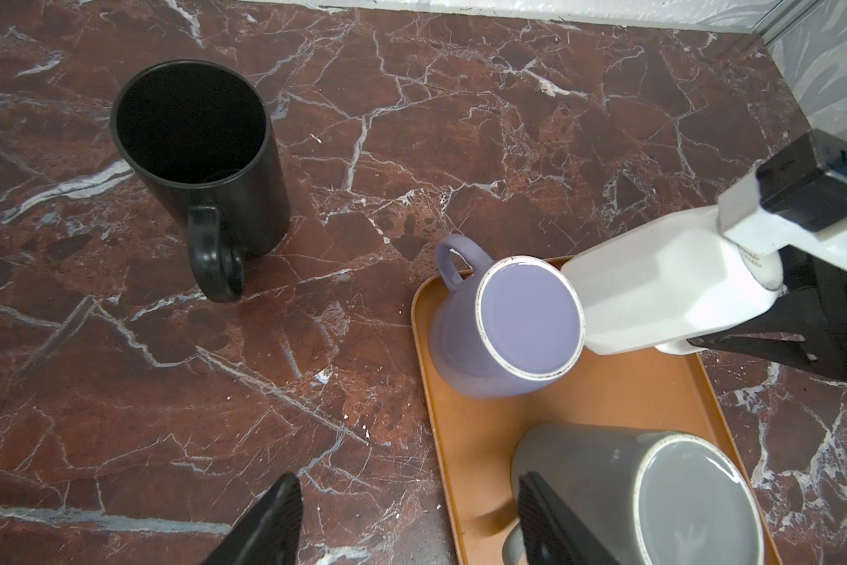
A time-of-flight sensor at the camera times light round trips. Which gives the shorter round trip: the grey mug at pixel column 659, row 510 or the black mug at pixel column 203, row 155?
A: the grey mug B: the black mug
=> A
To separate the grey mug at pixel column 659, row 510 from the black mug at pixel column 203, row 155 by inserting the gripper between them, on which side of the grey mug at pixel column 659, row 510 does it enter in the image, left or right?
A: right B: left
=> B
If the grey mug at pixel column 659, row 510 is the target, which direction of camera turn would worsen the aim, left or right?
A: right B: left
=> B
If the camera were focused on the black mug at pixel column 203, row 155, would switching to the grey mug at pixel column 659, row 510 mean focusing farther away?
A: no B: yes
=> A
If the image were flipped horizontally, which would be further left, the black mug at pixel column 203, row 155 or the white faceted mug at pixel column 659, row 296?
A: the black mug B: the white faceted mug
=> B
